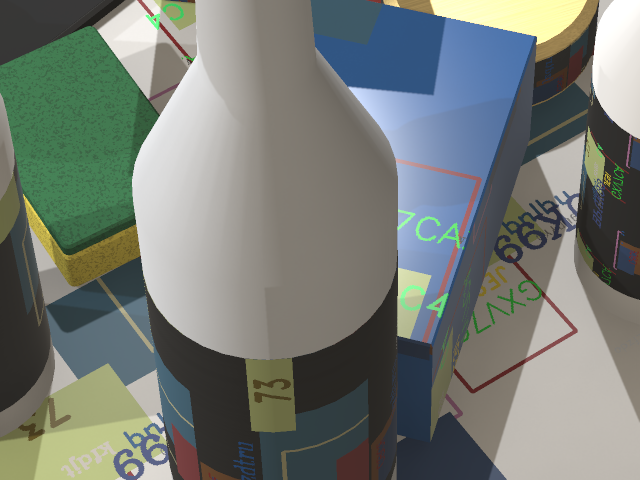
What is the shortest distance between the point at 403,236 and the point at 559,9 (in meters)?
0.144

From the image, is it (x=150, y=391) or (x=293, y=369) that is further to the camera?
(x=150, y=391)

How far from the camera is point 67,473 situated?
2.795 ft

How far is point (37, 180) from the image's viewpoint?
2.940 ft

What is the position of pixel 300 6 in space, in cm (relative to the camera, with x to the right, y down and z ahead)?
(-0.5, -6.0, 62.2)

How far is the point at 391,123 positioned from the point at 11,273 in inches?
5.94

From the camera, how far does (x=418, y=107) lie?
86.8cm

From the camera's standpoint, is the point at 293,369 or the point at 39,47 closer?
the point at 293,369

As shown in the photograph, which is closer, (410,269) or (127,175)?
(410,269)

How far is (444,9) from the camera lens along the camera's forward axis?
931 millimetres

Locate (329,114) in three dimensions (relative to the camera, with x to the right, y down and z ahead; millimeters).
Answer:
(3, -34, 655)

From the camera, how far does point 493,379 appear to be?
871 millimetres

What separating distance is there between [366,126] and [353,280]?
0.143 ft

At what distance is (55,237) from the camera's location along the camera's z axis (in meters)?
0.882

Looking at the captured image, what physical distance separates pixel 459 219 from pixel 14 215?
0.509 feet

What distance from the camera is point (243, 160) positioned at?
650 mm

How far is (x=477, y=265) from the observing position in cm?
87.0
